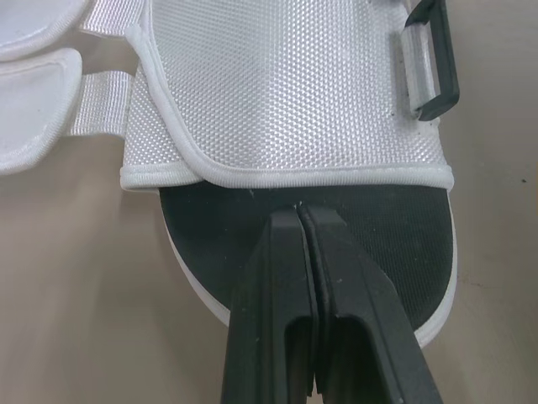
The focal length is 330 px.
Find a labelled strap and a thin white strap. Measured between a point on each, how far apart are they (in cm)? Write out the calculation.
Labelled strap: pixel (105, 92), depth ≈ 11.4 cm
Thin white strap: pixel (417, 62), depth ≈ 10.0 cm
Gap in the image plane ≈ 10.3 cm
Depth gap = 11.4 − 10.0 = 1.4 cm
Total distance = √(gap in the image plane² + depth gap²) = √(10.3² + 1.4²) = 10.4 cm
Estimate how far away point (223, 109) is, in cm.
10.3
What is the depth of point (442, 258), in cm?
9.9
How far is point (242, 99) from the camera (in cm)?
10.3
